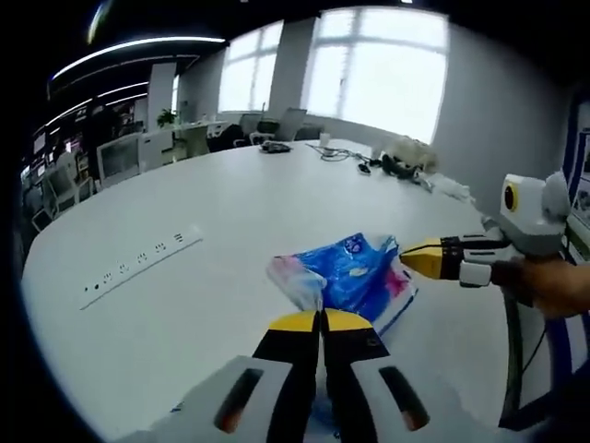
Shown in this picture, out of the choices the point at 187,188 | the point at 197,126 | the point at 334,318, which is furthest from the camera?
the point at 197,126

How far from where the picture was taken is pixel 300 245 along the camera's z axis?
333mm

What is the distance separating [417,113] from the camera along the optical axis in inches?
61.87

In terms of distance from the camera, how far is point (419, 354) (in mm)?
178

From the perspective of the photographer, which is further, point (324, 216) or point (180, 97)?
point (180, 97)

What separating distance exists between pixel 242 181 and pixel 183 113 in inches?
219.53

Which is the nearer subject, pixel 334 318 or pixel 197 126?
pixel 334 318

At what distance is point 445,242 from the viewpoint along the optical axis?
16.8 cm

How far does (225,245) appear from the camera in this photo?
0.301 metres

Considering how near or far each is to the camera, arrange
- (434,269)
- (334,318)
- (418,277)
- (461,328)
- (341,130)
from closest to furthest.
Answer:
(334,318) < (434,269) < (461,328) < (418,277) < (341,130)

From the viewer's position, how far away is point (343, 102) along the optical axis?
197.5cm

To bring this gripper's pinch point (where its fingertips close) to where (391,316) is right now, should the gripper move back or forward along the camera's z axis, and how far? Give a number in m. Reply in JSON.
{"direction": "forward", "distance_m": 0.034}

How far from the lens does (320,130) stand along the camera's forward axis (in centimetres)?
221.8

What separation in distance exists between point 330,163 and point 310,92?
6.531 feet

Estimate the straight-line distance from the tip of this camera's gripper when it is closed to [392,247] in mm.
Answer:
108

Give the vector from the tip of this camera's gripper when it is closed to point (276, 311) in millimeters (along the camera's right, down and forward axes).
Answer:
(-44, 52, 96)

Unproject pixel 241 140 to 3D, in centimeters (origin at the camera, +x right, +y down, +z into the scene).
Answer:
(-88.2, -104.4, 207.6)

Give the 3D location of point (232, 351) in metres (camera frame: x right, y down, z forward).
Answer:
(-0.087, 0.132, 0.165)

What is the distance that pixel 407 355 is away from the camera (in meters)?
0.179

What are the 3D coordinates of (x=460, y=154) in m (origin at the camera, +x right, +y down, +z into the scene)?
(1.461, -0.726, 1.445)

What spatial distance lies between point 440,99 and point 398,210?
1.829m

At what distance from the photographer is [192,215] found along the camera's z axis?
35.9cm

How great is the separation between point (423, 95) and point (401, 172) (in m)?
1.448

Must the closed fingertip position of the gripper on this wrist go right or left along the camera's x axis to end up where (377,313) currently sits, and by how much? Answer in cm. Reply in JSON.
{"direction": "right", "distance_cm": 5.9}

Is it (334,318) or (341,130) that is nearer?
(334,318)

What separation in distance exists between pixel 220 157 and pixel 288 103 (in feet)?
7.137

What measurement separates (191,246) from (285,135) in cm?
179.2
